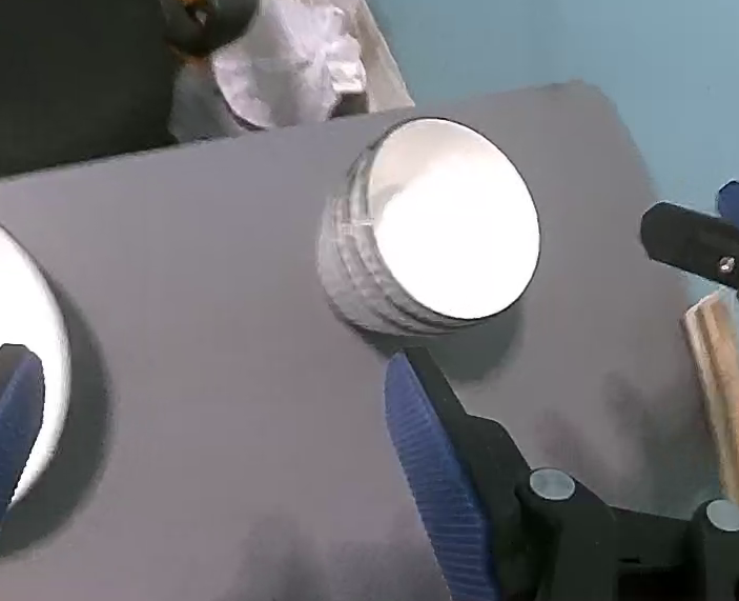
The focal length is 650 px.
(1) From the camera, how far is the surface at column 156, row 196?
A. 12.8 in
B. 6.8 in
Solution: A. 12.8 in
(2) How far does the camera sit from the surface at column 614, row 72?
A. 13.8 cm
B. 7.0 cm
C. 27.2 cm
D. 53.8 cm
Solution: D. 53.8 cm
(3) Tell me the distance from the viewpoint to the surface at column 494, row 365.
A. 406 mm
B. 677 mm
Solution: A. 406 mm
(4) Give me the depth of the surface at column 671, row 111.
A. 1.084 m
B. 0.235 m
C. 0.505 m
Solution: C. 0.505 m
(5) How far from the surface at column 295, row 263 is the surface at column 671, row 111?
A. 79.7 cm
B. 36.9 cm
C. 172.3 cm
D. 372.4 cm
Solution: B. 36.9 cm
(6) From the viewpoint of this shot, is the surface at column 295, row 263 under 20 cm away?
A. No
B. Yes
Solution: A. No
